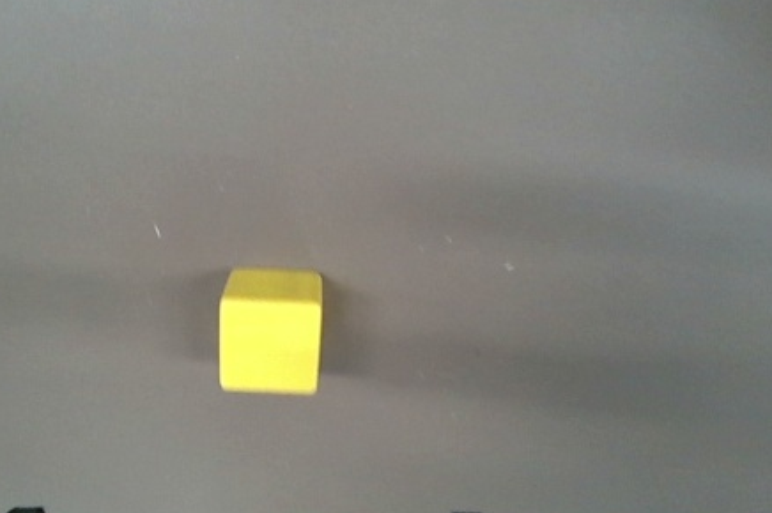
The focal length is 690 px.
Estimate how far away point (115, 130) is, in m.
0.358
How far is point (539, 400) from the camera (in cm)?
39.5
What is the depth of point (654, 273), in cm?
36.5
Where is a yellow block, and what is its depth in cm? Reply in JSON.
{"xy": [270, 305], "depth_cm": 33.2}
